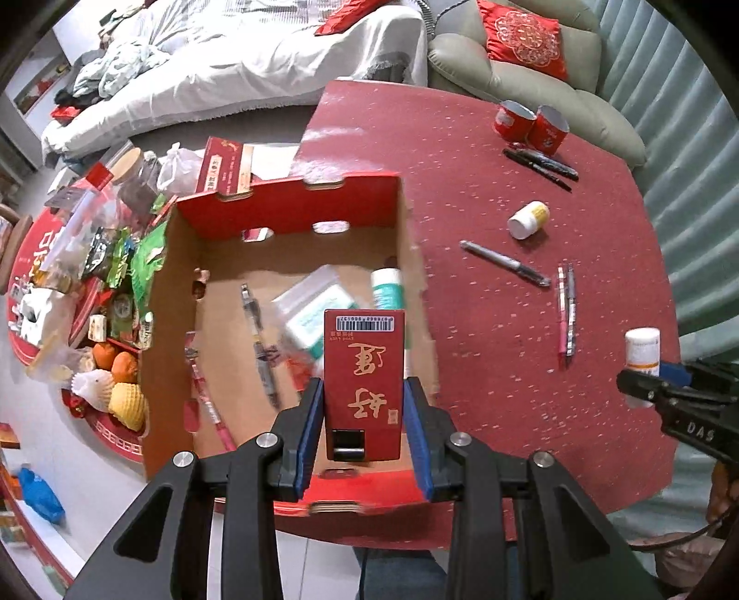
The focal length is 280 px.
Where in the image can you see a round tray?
[45, 233]

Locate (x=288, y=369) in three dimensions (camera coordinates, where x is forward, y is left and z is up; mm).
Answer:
(276, 75, -54)

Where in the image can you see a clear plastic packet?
(318, 304)

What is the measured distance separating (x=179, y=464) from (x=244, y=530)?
0.032m

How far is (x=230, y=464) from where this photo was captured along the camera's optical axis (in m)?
0.065

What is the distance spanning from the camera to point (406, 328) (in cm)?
26.9

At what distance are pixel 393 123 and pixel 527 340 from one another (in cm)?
38.9

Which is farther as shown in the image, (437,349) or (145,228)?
(145,228)

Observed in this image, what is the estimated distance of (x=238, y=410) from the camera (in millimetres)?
263

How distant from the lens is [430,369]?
0.202 metres

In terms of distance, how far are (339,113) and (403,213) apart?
300 millimetres

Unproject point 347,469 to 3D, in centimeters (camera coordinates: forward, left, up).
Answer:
(25.0, 1.5, -15.2)

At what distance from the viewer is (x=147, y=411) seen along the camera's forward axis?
189mm

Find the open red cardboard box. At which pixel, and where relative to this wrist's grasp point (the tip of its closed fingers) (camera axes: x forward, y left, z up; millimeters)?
[285, 202], offset (140, 80, 151)

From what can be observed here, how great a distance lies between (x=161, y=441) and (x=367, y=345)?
0.762ft

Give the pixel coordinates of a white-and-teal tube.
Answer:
(387, 285)

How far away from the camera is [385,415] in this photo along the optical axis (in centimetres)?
11.4

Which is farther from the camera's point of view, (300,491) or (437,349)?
(437,349)

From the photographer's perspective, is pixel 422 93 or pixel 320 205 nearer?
pixel 320 205

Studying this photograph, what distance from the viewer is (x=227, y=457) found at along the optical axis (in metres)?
0.073

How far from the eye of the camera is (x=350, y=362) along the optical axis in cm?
11.4
